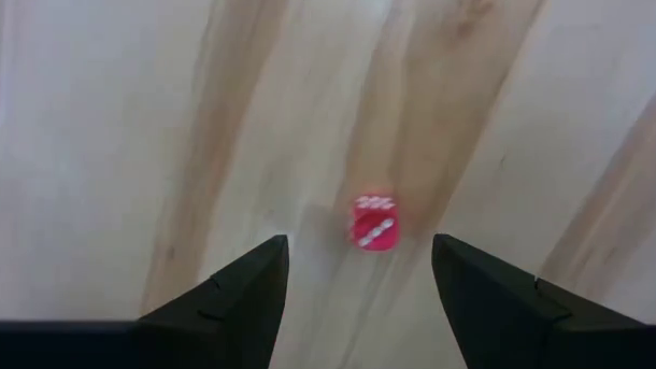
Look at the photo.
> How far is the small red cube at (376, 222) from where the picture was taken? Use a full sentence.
Measured from the camera, the small red cube at (376, 222) is 112 mm away.
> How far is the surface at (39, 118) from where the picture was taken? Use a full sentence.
Measured from the camera, the surface at (39, 118) is 104 mm away.
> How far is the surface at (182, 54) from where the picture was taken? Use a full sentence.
Measured from the camera, the surface at (182, 54) is 99 mm away.
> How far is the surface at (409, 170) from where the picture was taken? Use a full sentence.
Measured from the camera, the surface at (409, 170) is 112 mm away.
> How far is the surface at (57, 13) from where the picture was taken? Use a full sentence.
Measured from the camera, the surface at (57, 13) is 94 mm away.
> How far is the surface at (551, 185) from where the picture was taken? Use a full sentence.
Measured from the camera, the surface at (551, 185) is 115 mm away.
